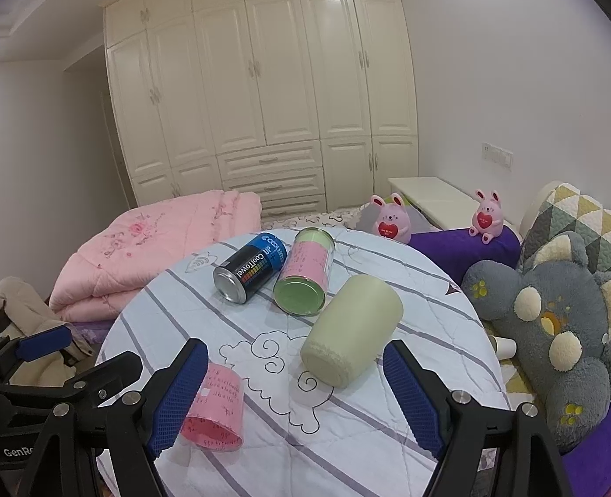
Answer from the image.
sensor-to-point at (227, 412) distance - 18 cm
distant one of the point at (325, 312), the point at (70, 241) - the point at (70, 241)
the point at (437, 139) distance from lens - 160 cm
